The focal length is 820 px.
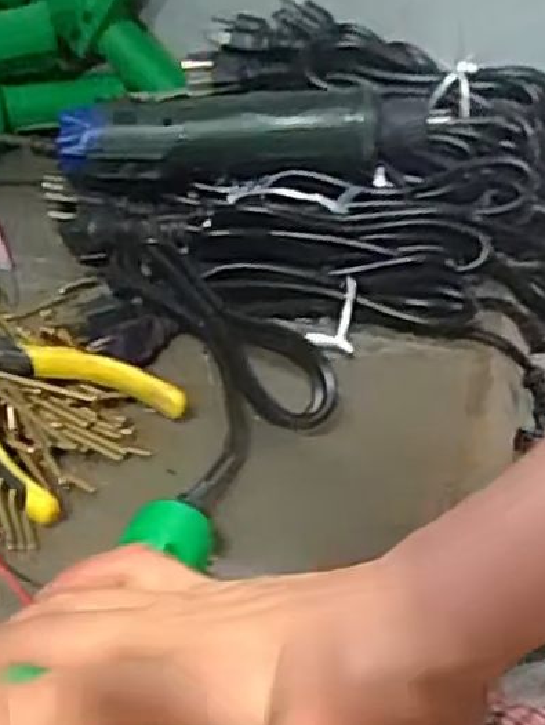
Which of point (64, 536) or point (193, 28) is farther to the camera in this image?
point (193, 28)

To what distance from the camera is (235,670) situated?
0.193 m

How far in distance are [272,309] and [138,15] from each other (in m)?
0.306

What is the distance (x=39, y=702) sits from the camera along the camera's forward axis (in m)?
0.183

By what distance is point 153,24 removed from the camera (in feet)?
2.226

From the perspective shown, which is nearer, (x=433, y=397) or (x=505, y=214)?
(x=433, y=397)

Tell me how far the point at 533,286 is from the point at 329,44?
0.710ft

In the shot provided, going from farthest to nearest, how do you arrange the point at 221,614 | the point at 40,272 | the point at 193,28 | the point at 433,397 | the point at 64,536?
1. the point at 193,28
2. the point at 40,272
3. the point at 433,397
4. the point at 64,536
5. the point at 221,614

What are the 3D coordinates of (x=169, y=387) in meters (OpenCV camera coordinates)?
(-0.049, 0.014, 0.387)

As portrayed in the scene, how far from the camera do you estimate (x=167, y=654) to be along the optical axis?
0.203 meters

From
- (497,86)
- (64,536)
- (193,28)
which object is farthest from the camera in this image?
(193,28)

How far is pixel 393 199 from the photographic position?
528 millimetres

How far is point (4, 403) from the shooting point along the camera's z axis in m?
0.375

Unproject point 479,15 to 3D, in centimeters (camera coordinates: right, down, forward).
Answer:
(13.3, -22.4, 64.6)

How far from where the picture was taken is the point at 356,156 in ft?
1.777

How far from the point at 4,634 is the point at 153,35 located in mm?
564

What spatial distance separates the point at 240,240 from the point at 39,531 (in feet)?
0.814

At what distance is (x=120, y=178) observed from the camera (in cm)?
54.6

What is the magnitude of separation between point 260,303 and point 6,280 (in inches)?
6.21

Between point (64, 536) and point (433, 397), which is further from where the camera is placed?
point (433, 397)

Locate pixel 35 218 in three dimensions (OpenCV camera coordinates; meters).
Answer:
(-0.164, -0.094, 0.576)

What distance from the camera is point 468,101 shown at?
1.929 ft

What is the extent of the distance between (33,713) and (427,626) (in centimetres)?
10.1
